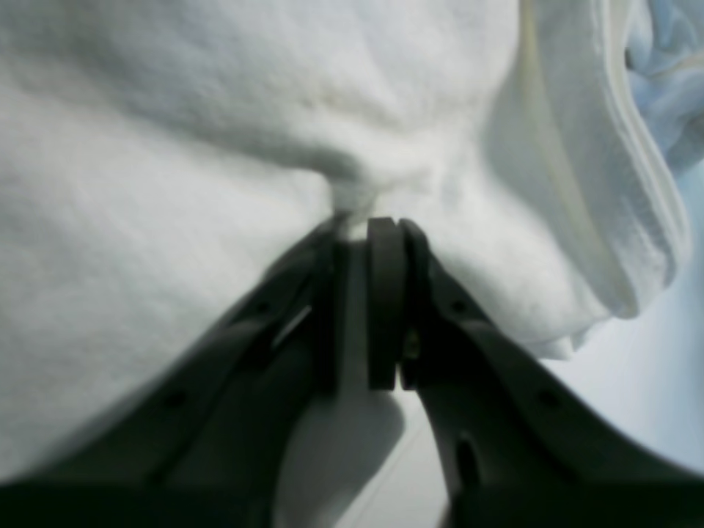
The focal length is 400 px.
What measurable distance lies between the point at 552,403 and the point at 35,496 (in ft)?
0.22

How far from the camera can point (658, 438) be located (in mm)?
197

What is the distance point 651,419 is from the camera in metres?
0.20

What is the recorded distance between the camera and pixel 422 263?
97mm

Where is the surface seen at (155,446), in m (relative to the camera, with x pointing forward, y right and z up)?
(0.054, -0.026, -0.024)

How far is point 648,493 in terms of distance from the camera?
1.56 inches

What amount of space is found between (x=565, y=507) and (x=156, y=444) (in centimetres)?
5.0

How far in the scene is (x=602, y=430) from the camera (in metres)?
0.06

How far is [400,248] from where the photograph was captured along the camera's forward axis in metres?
0.10

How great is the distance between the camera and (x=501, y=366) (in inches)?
2.63

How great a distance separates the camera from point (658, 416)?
198 mm

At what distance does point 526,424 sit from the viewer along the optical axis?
0.06 m

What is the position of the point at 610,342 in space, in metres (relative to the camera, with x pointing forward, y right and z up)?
(0.186, 0.124, -0.038)

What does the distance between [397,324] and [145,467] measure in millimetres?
60

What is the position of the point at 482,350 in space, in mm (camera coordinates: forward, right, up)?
(70, 23, -15)
